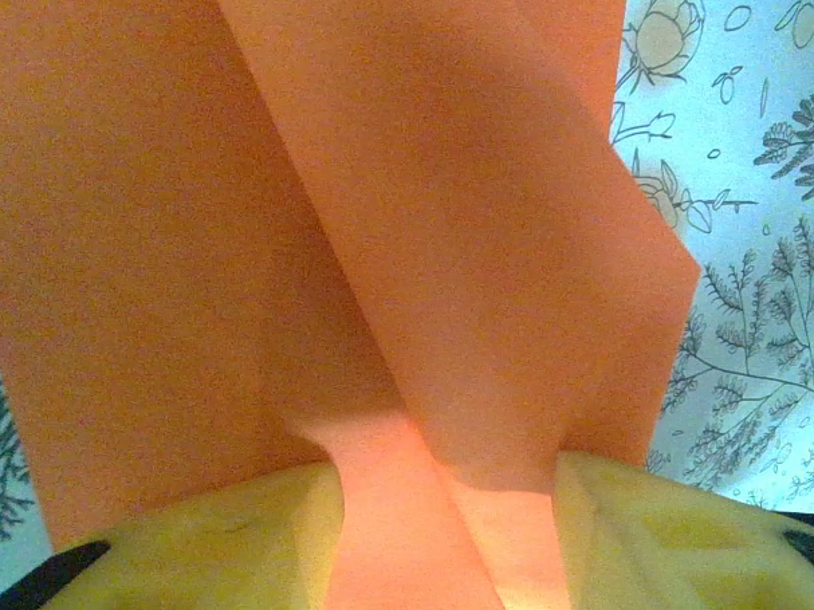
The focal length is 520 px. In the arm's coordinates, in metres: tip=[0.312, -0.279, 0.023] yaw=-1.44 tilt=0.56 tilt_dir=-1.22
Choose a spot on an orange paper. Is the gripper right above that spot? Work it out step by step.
Orange paper: at (440, 235)
Going straight down, the gripper lands at: (430, 467)
Error right in the image ≈ 0.001 m
Error up in the image ≈ 0.044 m
Image right, in the arm's axes = (cos(yaw), sin(yaw)) = (cos(-1.44), sin(-1.44)) = (0.130, -0.991)
Image up, in the arm's axes = (-sin(yaw), cos(yaw)) = (0.991, 0.130)
Move = error right × image right + error up × image up = 0.001 × (0.130, -0.991) + 0.044 × (0.991, 0.130) = (0.044, 0.005) m
Target = tip + move = (0.312, -0.279) + (0.044, 0.005) = (0.356, -0.274) m
Length of the move = √(0.044² + 0.005²) = 0.044 m
Lined up (within 0.02 m)? 0.044 ≥ 0.02, so no
